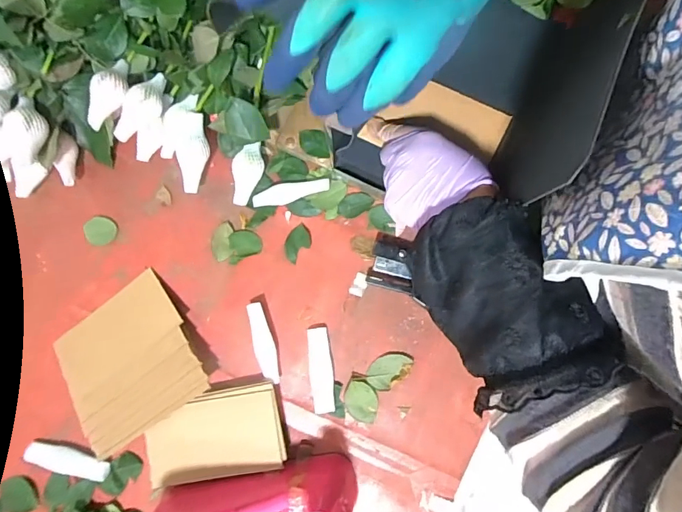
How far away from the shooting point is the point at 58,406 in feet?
1.599

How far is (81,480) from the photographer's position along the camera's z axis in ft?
1.535

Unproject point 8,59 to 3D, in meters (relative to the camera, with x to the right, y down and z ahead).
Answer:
(-0.322, -0.190, 0.419)

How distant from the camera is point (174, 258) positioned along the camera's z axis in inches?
19.25

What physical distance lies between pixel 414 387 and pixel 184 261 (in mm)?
291

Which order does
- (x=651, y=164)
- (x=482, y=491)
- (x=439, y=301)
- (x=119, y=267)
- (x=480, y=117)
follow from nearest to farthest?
(x=651, y=164) < (x=439, y=301) < (x=480, y=117) < (x=119, y=267) < (x=482, y=491)

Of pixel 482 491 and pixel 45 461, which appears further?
pixel 482 491

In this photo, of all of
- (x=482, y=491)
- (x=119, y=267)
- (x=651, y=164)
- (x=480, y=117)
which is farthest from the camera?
(x=482, y=491)

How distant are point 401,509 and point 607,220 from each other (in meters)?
0.387

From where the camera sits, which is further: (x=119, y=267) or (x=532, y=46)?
(x=119, y=267)

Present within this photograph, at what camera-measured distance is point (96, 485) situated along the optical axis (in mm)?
466

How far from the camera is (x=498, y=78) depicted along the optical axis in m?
0.432

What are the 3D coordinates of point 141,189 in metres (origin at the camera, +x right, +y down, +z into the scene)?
(-0.228, -0.076, 0.495)

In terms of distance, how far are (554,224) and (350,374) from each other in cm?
27.8

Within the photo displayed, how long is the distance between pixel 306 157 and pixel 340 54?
229 millimetres

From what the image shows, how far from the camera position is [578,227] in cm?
23.2

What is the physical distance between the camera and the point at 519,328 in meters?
0.274

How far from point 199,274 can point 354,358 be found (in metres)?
0.196

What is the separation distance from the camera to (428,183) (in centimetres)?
34.7

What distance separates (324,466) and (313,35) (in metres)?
0.394

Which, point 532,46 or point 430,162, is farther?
point 532,46

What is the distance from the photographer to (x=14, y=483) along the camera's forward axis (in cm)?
46.7

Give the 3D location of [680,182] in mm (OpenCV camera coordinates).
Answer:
(141, -30, 180)
